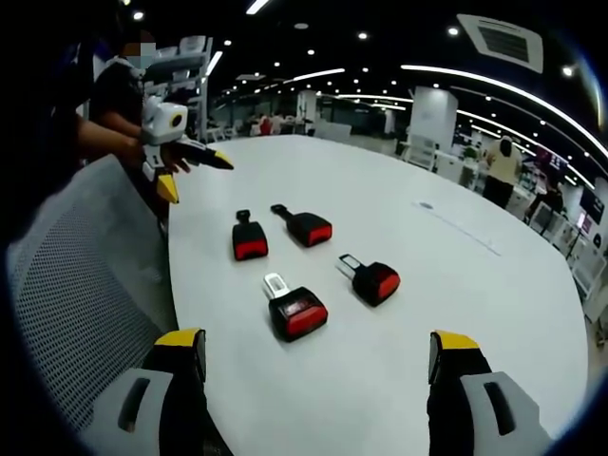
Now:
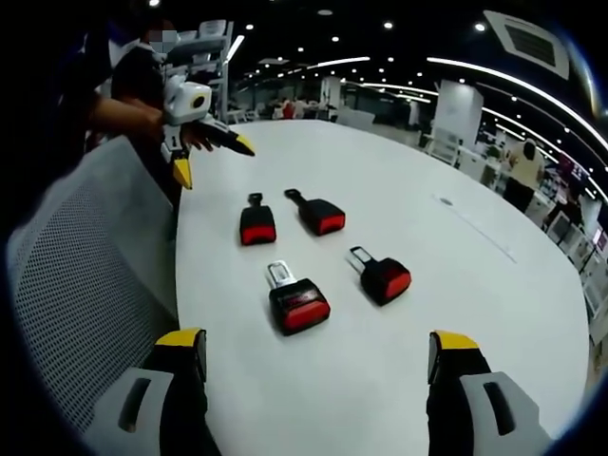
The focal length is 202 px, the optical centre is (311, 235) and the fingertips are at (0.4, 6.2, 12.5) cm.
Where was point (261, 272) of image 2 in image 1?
[257, 284]
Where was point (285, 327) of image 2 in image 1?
[286, 333]
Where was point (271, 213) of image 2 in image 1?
[261, 228]
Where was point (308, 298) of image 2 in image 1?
[306, 305]
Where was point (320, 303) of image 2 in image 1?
[318, 308]
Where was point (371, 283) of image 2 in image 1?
[363, 287]
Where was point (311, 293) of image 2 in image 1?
[308, 299]
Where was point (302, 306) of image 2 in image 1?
[302, 312]
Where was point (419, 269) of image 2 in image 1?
[406, 270]
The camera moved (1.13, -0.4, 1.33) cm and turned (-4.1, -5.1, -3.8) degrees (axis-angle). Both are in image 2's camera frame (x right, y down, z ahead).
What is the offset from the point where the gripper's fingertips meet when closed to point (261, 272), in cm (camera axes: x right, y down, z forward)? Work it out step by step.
In image 1: (257, 284)
Lens distortion: too large to triangulate
Depth by eye ≈ 24.6 cm
Right of the camera = (x - centre x) × depth / focal length = (261 - 311) × 24.6 / 202 = -6.1 cm
Down from the camera = (y - centre y) × depth / focal length = (272 - 235) × 24.6 / 202 = 4.5 cm
Offset = (right, down, depth) - fingertips = (-6.1, 4.5, 24.6) - (0.4, 6.2, 12.5) = (-6.5, -1.7, 12.1) cm
Would the fingertips close on that exact spot? no
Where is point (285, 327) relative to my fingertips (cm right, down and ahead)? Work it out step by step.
In image 1: (286, 333)
Lens distortion: too large to triangulate
Depth by eye ≈ 17.6 cm
Right of the camera ≈ -2.4 cm
Down from the camera ≈ 8.7 cm
Offset = (right, down, depth) - fingertips = (-2.4, 8.7, 17.6) - (0.4, 6.2, 12.5) = (-2.8, 2.5, 5.1) cm
Would the fingertips close on that exact spot? no
